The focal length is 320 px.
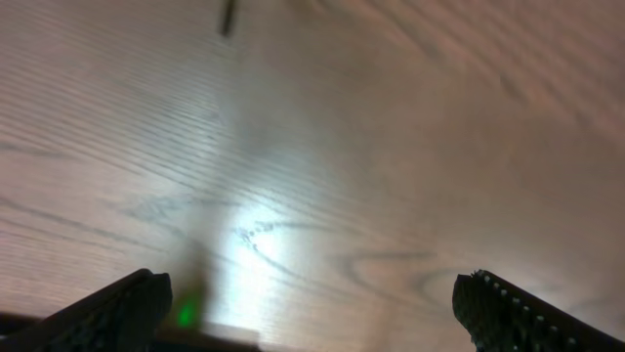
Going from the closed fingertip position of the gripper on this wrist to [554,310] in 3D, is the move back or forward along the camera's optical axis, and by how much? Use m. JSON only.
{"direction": "back", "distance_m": 0.027}

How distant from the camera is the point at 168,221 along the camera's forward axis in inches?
11.90

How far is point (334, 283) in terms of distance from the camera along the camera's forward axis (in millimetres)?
358

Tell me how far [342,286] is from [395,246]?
7.6 centimetres

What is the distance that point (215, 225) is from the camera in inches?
12.19

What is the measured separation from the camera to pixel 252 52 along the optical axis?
248 mm

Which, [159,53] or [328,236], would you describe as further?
[328,236]

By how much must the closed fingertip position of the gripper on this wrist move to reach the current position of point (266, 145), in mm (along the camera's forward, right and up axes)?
(185, -42, 61)

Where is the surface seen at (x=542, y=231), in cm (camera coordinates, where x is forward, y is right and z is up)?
(36.1, 26.2, -6.3)

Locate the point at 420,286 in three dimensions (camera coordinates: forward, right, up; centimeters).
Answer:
(37.5, 12.5, -13.0)

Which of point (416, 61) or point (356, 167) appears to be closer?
point (416, 61)

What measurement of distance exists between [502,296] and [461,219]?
28.4 cm

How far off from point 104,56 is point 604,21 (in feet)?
1.339

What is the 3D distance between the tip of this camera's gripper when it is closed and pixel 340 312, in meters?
0.313

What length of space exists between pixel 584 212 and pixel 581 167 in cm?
6.2

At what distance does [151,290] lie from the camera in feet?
0.307

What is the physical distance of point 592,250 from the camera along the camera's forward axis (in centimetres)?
38.2

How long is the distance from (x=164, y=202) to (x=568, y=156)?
1.322 feet

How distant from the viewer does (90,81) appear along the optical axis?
24.3 centimetres

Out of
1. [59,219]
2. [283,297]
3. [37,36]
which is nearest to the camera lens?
[37,36]

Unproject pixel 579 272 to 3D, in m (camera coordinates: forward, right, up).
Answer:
(0.396, 0.334, -0.121)

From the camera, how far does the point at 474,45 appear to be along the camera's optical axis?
264mm

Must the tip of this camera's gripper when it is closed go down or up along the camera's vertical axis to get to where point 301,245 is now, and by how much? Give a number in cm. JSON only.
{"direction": "down", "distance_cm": 3.9}

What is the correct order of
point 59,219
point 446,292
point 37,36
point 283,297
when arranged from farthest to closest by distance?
point 446,292 → point 283,297 → point 59,219 → point 37,36

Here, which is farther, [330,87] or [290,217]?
[290,217]

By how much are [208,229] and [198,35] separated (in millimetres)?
174

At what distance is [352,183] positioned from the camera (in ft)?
1.005
